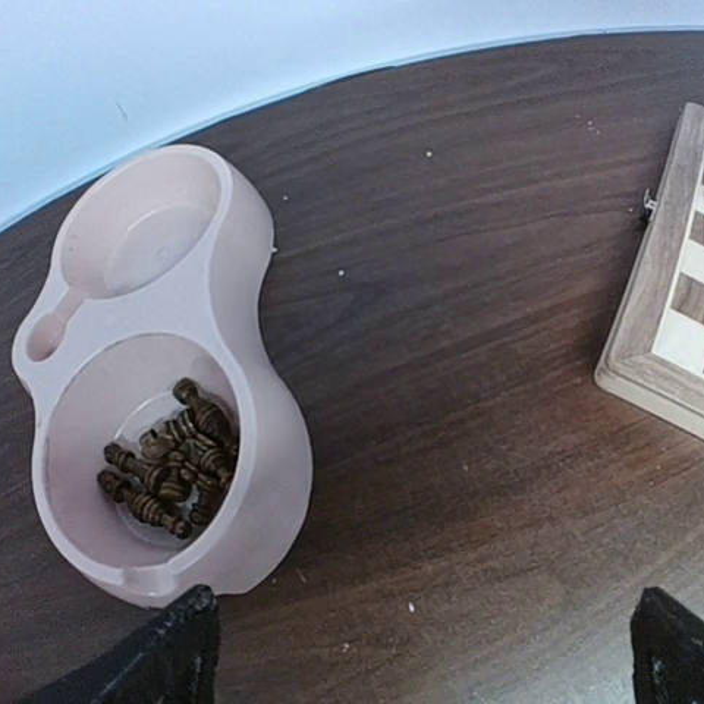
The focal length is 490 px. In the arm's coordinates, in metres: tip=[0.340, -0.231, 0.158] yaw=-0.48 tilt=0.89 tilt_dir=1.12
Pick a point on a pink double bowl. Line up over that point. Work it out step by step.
Pink double bowl: at (255, 294)
Spot straight below the gripper: (434, 606)
Error right in the image ≈ -0.112 m
Error up in the image ≈ 0.176 m
Image right, in the arm's axes = (cos(yaw), sin(yaw)) = (cos(-0.48), sin(-0.48)) = (0.887, -0.462)
Image up, in the arm's axes = (-sin(yaw), cos(yaw)) = (0.462, 0.887)
Move = error right * image right + error up * image up = -0.112 * (0.887, -0.462) + 0.176 * (0.462, 0.887) = (-0.018, 0.208) m
New position = tip + move = (0.340, -0.231) + (-0.018, 0.208) = (0.322, -0.023) m
Length of the move = sqrt((-0.018)^2 + 0.208^2) = 0.209 m
Lined up before the move (within 0.02 m)? 0.209 >= 0.02, so no
